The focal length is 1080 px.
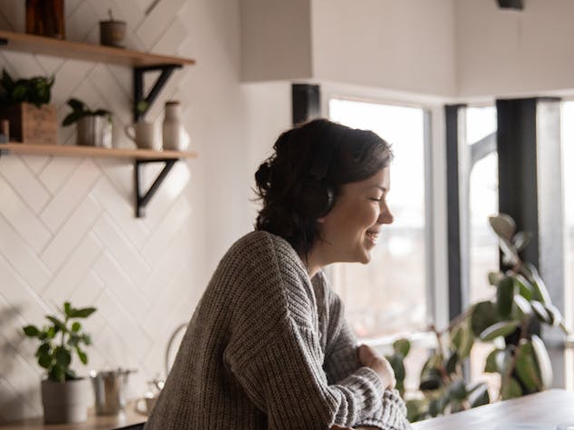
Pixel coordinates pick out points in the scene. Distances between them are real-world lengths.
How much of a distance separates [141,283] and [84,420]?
57 centimetres

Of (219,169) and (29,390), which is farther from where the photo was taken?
(219,169)

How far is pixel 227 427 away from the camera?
6.26 ft

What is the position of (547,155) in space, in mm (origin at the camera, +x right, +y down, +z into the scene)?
(1056, -244, 4319)

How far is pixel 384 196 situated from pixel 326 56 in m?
1.55

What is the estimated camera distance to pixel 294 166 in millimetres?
2075

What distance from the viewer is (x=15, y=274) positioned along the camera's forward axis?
310cm

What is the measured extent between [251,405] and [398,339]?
7.09 ft

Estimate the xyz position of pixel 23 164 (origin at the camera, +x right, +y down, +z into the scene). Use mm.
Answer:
(-748, -144, 3114)

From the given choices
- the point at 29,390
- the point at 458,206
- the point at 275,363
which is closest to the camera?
the point at 275,363

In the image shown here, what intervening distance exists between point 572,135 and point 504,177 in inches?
12.9

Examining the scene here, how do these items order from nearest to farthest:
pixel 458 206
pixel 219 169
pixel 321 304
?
pixel 321 304 → pixel 219 169 → pixel 458 206

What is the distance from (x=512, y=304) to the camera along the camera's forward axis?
384 centimetres

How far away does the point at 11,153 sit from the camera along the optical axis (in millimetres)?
3079

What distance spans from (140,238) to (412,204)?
1.41 m

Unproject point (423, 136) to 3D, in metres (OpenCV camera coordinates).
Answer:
(0.58, -0.33, 4.58)

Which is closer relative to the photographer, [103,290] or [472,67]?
[103,290]

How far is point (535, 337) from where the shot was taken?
155 inches

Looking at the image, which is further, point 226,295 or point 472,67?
point 472,67

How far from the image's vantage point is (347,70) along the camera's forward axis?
3745mm

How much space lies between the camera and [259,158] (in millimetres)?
3866

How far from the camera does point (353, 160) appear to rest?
207cm

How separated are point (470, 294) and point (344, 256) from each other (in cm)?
255
